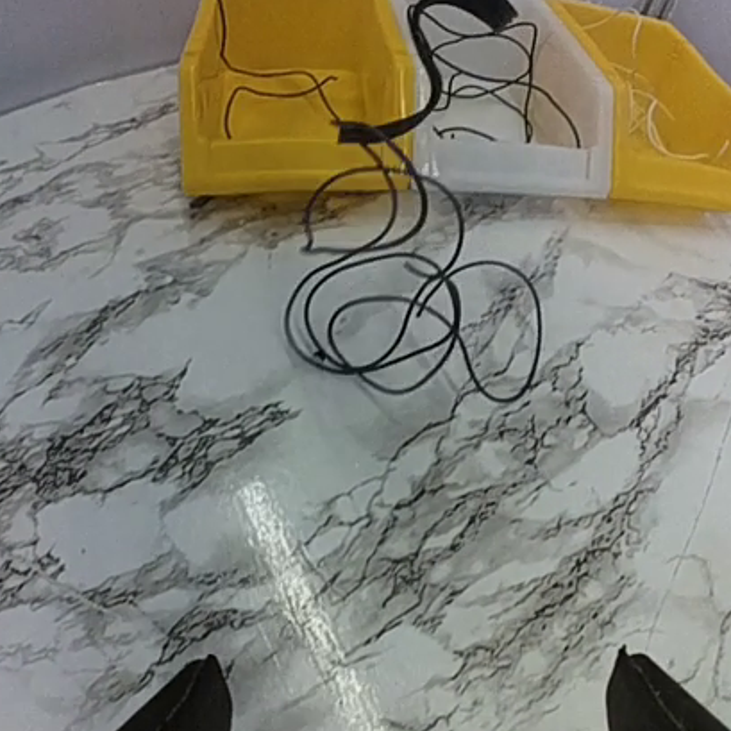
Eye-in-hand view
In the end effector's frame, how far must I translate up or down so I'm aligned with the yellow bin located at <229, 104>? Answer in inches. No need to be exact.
In the gripper's own frame, the vertical correction needed to align with the yellow bin located at <229, 104> is 4 in up.
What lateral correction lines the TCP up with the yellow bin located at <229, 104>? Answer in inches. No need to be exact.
My estimate is 5 in to the left.
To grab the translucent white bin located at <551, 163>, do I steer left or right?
It's right for the translucent white bin located at <551, 163>.
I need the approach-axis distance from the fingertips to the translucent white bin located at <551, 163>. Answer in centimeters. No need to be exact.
Close to 28 cm.
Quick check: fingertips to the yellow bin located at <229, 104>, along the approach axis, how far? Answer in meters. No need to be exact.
Close to 0.35 m.
